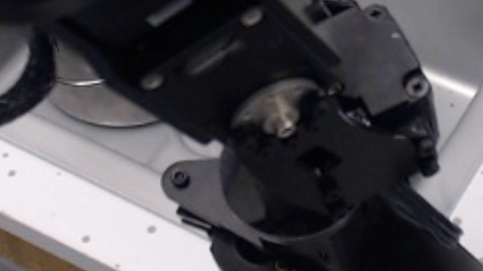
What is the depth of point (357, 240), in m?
0.330
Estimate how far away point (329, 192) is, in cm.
27.5
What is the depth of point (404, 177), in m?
0.287
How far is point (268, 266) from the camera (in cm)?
37.9
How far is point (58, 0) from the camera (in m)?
0.177
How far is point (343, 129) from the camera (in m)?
0.254
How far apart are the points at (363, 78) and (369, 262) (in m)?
0.081
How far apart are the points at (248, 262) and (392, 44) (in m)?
0.111
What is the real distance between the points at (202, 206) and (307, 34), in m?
0.139
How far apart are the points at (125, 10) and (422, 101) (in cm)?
9.3
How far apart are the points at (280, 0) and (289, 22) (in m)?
0.008
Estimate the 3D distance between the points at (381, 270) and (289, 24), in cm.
13.4
